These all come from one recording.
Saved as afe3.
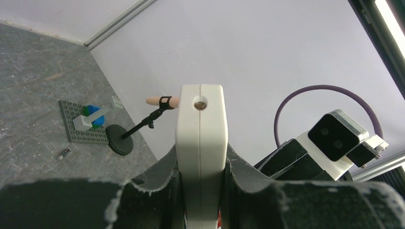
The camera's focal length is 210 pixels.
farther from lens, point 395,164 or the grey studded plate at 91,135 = point 395,164
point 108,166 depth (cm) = 60.1
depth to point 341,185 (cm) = 3.5
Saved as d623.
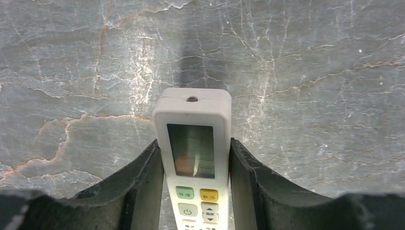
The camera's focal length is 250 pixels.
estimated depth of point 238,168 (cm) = 10.1
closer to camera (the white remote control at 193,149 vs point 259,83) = white remote control at 193,149
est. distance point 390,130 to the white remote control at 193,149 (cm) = 15.6
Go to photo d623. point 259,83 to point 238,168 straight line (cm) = 8.6
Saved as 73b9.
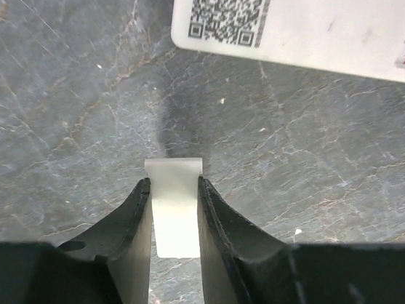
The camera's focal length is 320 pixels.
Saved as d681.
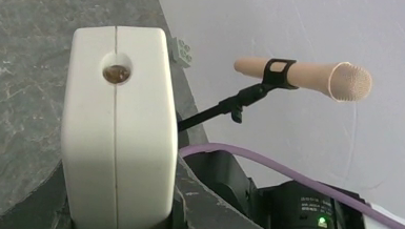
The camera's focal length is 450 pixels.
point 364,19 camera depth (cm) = 82.1
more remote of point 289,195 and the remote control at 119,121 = point 289,195
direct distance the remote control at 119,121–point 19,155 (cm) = 44.7
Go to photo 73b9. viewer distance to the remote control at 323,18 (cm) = 11.9
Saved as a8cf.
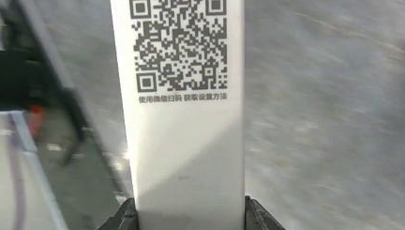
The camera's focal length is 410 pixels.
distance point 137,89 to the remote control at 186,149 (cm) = 2.3
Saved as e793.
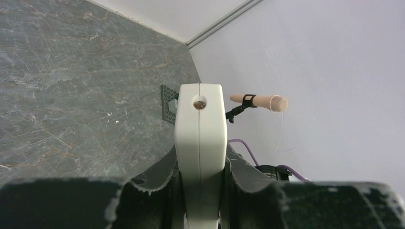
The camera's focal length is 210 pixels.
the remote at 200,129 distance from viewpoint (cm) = 7.9
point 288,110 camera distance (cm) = 80.6
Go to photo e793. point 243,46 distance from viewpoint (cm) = 89.0
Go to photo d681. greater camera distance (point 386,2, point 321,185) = point 386,2
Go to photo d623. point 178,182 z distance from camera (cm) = 14.1
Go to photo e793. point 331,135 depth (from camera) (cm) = 73.7
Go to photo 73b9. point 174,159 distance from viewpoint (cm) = 14.5
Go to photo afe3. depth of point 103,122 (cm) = 67.8
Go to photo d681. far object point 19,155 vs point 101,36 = point 19,155
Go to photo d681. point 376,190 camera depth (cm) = 82.5
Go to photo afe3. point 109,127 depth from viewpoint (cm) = 67.1
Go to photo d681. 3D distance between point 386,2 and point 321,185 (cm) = 51.7
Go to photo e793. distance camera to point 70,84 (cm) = 42.2
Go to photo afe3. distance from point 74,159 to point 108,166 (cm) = 10.8
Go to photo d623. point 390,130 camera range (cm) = 18.5
